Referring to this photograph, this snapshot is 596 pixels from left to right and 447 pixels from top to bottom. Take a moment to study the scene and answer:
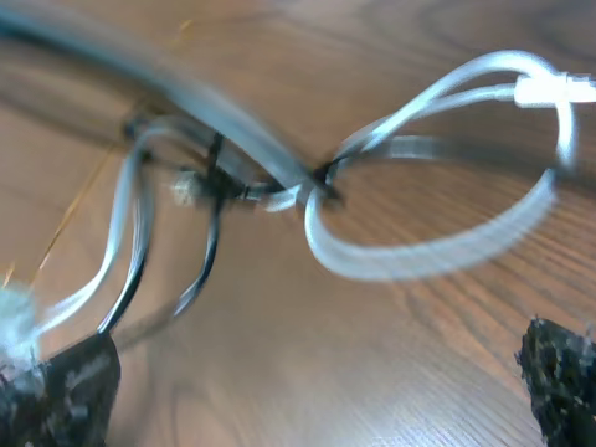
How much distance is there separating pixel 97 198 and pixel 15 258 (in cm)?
23.9

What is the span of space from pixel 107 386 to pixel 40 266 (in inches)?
37.36

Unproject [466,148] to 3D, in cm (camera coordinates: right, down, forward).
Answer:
(13.2, -5.9, 31.1)

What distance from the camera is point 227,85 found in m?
0.616

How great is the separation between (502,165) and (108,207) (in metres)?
0.676

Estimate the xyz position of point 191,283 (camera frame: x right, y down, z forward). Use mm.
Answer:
(-127, 72, 487)

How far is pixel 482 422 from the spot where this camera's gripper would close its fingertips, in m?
0.198

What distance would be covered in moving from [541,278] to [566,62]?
16.1 cm

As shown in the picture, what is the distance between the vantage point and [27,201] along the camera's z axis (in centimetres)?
82.5

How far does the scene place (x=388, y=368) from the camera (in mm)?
289

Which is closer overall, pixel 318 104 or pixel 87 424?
pixel 87 424

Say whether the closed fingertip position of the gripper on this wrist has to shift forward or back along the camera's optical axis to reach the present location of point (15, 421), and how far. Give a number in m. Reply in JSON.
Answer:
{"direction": "back", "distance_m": 0.029}

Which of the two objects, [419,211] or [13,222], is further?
[13,222]

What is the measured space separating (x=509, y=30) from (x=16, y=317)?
3.407 ft

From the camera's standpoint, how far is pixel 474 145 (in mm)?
307

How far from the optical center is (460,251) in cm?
28.5

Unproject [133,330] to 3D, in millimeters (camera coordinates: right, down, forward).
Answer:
(-216, 141, 536)

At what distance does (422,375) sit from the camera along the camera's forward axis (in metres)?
0.270

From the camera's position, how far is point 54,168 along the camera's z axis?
82.4cm

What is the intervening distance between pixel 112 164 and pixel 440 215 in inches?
28.13

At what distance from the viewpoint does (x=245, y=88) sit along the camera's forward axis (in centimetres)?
57.8

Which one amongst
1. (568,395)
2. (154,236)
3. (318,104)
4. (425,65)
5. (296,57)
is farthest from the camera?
(154,236)

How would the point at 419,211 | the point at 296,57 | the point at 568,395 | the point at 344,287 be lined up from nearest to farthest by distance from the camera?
the point at 568,395 → the point at 419,211 → the point at 344,287 → the point at 296,57

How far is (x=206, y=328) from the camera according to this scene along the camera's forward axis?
1.441ft

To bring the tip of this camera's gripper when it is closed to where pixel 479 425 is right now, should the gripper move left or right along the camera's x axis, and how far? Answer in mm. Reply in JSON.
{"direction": "right", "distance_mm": 107}

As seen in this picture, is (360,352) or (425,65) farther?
(425,65)

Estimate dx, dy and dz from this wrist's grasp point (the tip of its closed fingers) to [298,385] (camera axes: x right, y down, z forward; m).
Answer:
(-0.002, 0.100, 0.239)
